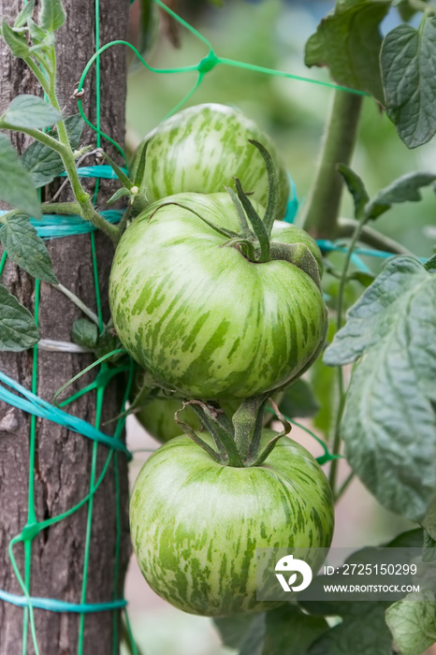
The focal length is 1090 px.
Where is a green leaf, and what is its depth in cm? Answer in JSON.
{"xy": [49, 157], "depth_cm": 35.7}
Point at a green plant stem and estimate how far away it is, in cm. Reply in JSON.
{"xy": [340, 369], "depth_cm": 47.3}
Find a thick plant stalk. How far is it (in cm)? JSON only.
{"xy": [327, 166], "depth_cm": 49.8}
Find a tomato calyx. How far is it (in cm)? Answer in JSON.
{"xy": [235, 431], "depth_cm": 36.2}
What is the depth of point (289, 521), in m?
0.345
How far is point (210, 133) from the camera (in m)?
0.381
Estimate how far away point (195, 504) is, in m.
0.342
